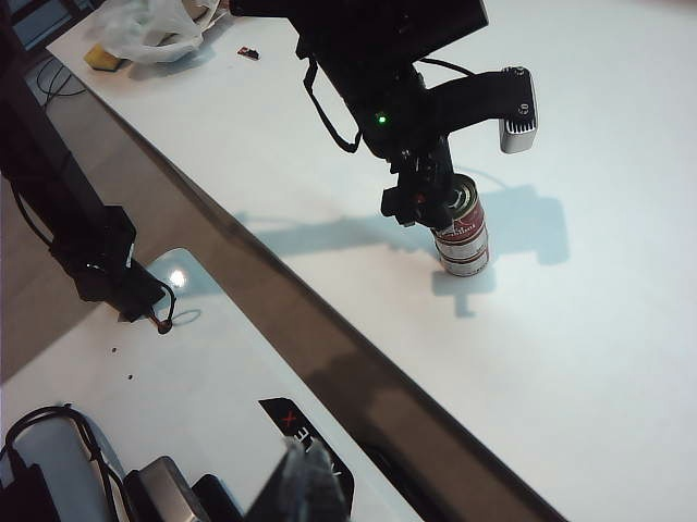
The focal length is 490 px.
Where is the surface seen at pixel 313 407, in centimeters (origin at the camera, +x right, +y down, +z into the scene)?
(-4.3, 15.2, 50.8)

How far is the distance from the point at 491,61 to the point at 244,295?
42.58 inches

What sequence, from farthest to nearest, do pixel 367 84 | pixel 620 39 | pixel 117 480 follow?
pixel 620 39, pixel 117 480, pixel 367 84

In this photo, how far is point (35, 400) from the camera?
2.000 ft

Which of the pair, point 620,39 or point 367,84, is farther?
point 620,39

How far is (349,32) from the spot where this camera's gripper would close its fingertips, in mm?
283

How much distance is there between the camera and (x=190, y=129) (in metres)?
0.801

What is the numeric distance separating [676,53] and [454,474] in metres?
0.934

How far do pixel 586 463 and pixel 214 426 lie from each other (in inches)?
14.12

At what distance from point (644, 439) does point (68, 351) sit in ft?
2.118

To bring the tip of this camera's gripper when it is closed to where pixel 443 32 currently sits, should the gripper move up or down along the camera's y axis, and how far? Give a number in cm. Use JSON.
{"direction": "up", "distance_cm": 18.1}

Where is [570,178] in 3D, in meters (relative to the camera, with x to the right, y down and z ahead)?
(0.241, -0.090, 0.556)

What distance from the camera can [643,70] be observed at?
605mm

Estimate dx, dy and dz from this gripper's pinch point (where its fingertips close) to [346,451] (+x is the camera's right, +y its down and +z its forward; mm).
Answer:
(1, 147, 379)

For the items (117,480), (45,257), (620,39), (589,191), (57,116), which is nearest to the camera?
(117,480)

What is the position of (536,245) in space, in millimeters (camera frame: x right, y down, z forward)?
(193, -15, 527)

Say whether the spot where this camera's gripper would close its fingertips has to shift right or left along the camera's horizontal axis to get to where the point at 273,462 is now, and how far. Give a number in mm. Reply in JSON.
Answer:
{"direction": "left", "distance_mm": 70}

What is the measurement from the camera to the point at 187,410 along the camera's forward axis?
0.543m

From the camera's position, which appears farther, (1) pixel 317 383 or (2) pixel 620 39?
(1) pixel 317 383

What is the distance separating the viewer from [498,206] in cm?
56.5

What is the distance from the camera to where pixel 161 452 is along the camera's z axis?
1.726ft

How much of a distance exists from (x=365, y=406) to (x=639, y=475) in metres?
0.919

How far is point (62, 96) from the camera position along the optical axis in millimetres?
2443

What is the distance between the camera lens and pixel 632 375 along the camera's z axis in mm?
437

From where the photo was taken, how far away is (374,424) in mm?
1244

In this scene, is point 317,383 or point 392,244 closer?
point 392,244

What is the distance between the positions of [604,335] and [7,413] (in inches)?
27.08
